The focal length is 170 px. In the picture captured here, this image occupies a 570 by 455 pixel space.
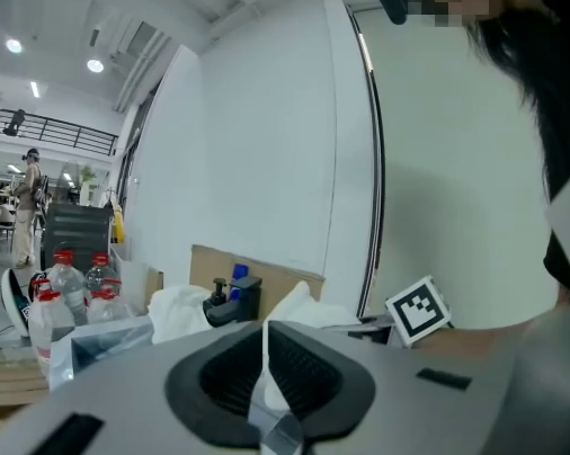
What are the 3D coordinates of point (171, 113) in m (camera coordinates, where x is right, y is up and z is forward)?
(-0.932, 1.000, 1.100)

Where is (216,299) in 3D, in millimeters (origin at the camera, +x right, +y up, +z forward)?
(-187, -200, 421)

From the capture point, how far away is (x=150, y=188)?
1111mm

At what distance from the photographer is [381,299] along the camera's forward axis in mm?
469

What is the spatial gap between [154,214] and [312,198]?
1.132 meters

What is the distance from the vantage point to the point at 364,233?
1.209ft

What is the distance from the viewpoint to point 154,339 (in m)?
0.309

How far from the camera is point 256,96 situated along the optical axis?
0.611 m

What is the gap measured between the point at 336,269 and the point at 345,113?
0.415 meters

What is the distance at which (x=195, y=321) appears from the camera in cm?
36.8

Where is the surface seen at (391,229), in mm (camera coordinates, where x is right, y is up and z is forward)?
(325, -3, 480)

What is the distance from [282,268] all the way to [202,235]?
1.398ft

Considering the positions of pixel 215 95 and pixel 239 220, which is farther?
pixel 215 95

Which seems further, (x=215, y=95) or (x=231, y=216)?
(x=215, y=95)

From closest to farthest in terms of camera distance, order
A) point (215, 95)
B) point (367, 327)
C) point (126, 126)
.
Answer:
point (367, 327) → point (215, 95) → point (126, 126)

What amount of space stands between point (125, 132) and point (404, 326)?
6.528 metres

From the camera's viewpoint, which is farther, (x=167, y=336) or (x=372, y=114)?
(x=372, y=114)

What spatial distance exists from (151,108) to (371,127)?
101.05 inches

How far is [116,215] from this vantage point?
4.658 ft

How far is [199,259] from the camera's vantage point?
0.644 metres

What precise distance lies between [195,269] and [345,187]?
2.153 ft

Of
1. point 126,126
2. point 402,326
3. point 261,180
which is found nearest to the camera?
point 402,326

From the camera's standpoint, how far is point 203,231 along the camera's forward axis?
26.75 inches
